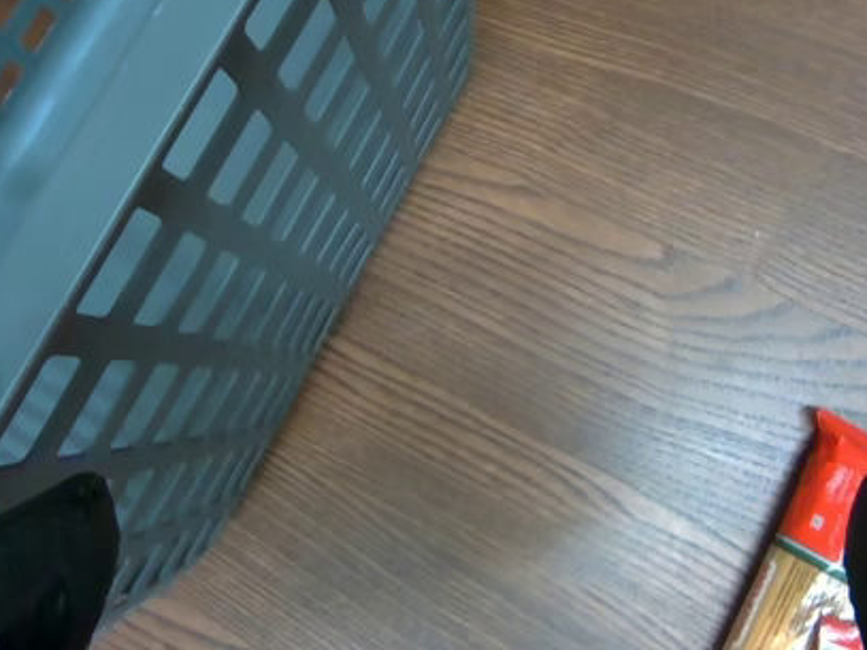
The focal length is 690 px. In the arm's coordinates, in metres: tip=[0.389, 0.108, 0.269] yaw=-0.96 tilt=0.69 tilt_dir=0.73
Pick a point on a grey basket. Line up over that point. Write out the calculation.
Grey basket: pixel (120, 99)
Where the gripper would land: (519, 452)
Gap right in the image ≈ -0.072 m
Gap up in the image ≈ 0.075 m
Image right, in the arm's axes = (cos(yaw), sin(yaw)) = (cos(-0.96), sin(-0.96)) = (0.574, -0.819)
Image up, in the arm's axes = (-sin(yaw), cos(yaw)) = (0.819, 0.574)
Move = gap right * image right + gap up * image up = -0.072 * (0.574, -0.819) + 0.075 * (0.819, 0.574) = (0.020, 0.102) m
Target = tip + move = (0.389, 0.108) + (0.020, 0.102) = (0.409, 0.210) m
Length of the move = sqrt(0.020^2 + 0.102^2) = 0.104 m
Lined up already (within 0.02 m)? 0.104 >= 0.02, so no
